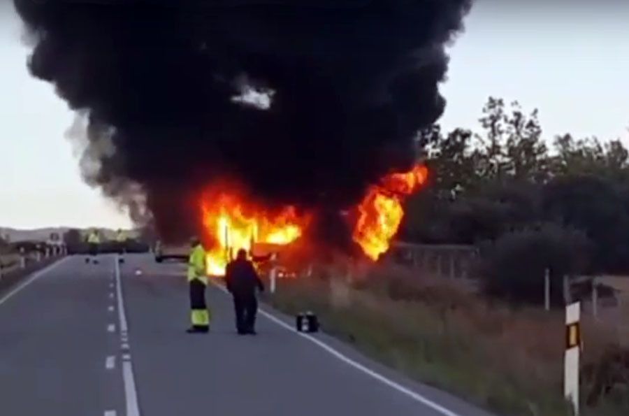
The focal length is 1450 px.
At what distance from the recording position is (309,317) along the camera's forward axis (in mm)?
25953

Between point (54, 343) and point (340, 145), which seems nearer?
point (54, 343)

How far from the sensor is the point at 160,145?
53.1 m

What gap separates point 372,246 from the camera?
52688 mm

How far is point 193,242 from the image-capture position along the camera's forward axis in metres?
26.0

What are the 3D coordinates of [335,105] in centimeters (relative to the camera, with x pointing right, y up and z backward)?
(79, 378, -5353)

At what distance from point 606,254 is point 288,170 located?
1233cm

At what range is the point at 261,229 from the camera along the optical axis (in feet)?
167

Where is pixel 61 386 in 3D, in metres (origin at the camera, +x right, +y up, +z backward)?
(-2.90, -2.04, -16.67)

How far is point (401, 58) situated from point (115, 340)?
96.5 feet

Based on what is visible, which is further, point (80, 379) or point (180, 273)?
point (180, 273)

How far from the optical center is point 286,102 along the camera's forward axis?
53.2m

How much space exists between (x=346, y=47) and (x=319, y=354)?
31473mm

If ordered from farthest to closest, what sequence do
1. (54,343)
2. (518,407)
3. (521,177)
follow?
(521,177), (54,343), (518,407)

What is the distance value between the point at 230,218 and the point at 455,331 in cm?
2701

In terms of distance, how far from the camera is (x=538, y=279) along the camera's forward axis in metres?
42.4

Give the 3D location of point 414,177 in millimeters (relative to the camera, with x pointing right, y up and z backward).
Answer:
(3878, 1197, -56594)

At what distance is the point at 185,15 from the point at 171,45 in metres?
1.30

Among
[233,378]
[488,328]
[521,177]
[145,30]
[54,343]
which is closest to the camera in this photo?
[233,378]

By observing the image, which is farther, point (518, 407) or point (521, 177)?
point (521, 177)

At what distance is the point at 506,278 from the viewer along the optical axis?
137 feet

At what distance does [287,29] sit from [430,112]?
6.46 metres

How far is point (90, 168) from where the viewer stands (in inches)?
2266
